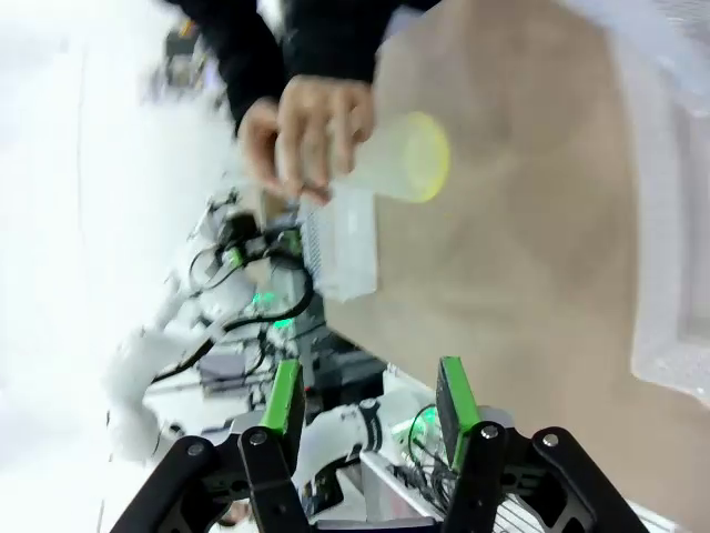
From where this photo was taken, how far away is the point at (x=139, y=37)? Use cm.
344.4
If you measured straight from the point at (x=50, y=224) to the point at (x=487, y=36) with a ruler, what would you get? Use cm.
438.4
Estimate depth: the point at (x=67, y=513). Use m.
2.306
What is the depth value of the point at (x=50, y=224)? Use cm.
326.0
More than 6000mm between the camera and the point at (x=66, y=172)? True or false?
False.
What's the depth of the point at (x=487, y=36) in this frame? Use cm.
41.7
